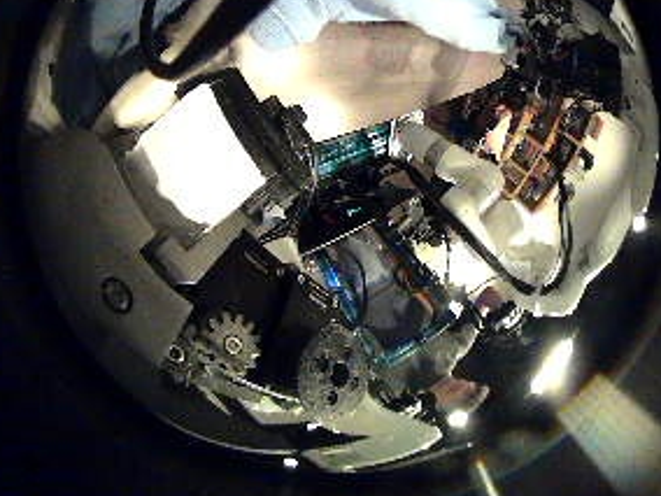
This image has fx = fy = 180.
Q1. Which one is closer up, pixel (480, 124) or pixel (434, 280)?
A: pixel (434, 280) B: pixel (480, 124)
A1. A

Q2. What's the range from the camera to pixel (308, 115)?
A: 203 millimeters B: 323 millimeters
A2. A

Q3. If you measured straight from pixel (480, 124) to pixel (434, 280) with a ruler, what would you get?
A: 797 millimeters B: 439 millimeters C: 1446 millimeters D: 2623 millimeters
A3. C

Q4. Does pixel (499, 175) appear closer to the camera than pixel (310, 110) in this picture?
A: Yes B: No
A4. B

Q5. Find the distance between pixel (310, 110) and pixel (308, 115). Use millimetres. Roughly is fine.
A5. 8 millimeters.

Q6. From where this photo was taken, how far away is pixel (406, 280)?
A: 117 millimeters B: 802 millimeters C: 422 millimeters D: 222 millimeters
A6. B

Q7. please estimate depth for pixel (420, 287)
A: 757 millimeters B: 398 millimeters C: 209 millimeters D: 1439 millimeters
A7. A

Q8. How far are pixel (420, 287) and pixel (499, 175) from each other?
A: 573 millimeters B: 1059 millimeters
A8. A

